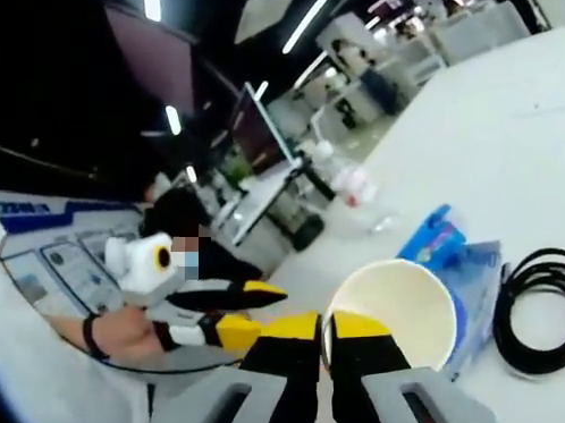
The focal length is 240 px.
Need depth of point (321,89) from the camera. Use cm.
408.6cm
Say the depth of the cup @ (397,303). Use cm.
10.3cm
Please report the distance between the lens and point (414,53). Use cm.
202.4cm
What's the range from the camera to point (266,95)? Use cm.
439.9cm
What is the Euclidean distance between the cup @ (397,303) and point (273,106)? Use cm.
485.1cm
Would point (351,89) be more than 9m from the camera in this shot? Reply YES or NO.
NO
